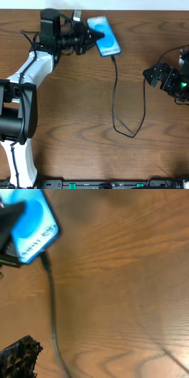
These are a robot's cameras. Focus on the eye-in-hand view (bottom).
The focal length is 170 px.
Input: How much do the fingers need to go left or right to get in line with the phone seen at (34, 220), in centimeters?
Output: 10.5 cm left
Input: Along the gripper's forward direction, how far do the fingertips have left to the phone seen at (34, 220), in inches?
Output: About 6.4 in
